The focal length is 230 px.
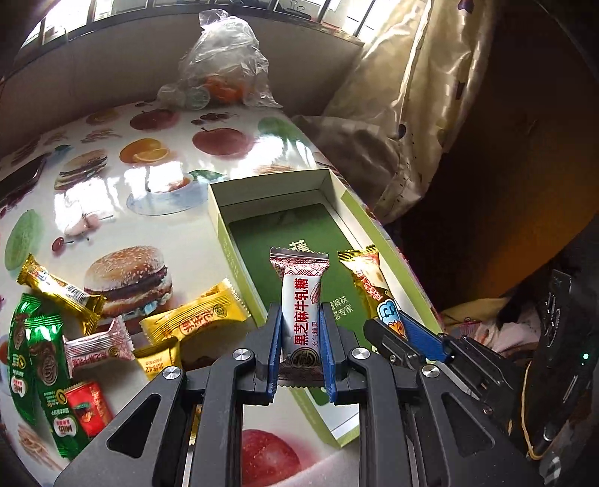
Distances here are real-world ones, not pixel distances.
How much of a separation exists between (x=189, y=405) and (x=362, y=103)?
0.731 meters

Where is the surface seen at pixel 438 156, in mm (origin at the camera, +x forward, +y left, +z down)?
(496, -376, -256)

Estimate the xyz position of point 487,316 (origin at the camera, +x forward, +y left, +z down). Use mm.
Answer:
(627, -721, 245)

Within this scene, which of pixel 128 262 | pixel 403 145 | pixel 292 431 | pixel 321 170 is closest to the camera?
pixel 292 431

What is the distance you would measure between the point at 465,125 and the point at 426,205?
35.1cm

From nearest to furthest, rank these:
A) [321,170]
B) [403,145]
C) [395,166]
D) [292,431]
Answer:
[292,431]
[321,170]
[403,145]
[395,166]

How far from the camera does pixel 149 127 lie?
0.914 feet

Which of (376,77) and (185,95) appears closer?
(185,95)

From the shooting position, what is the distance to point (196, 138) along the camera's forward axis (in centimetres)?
28.9

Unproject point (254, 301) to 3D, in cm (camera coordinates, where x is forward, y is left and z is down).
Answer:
(15.7, 3.0, 3.5)

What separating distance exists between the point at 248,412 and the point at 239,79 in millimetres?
452

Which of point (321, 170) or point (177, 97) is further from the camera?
point (177, 97)

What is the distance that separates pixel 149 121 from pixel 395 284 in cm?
44.4

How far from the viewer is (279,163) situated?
30.3 cm

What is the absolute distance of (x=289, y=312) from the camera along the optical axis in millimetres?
109

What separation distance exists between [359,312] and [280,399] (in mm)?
109

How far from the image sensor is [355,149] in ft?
1.766

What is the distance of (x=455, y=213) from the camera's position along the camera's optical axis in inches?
28.13

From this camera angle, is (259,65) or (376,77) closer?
(259,65)

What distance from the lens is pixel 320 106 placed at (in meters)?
0.603

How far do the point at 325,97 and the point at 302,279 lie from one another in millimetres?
674

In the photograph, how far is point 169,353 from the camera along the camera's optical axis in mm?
126

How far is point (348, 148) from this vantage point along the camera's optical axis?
540 mm
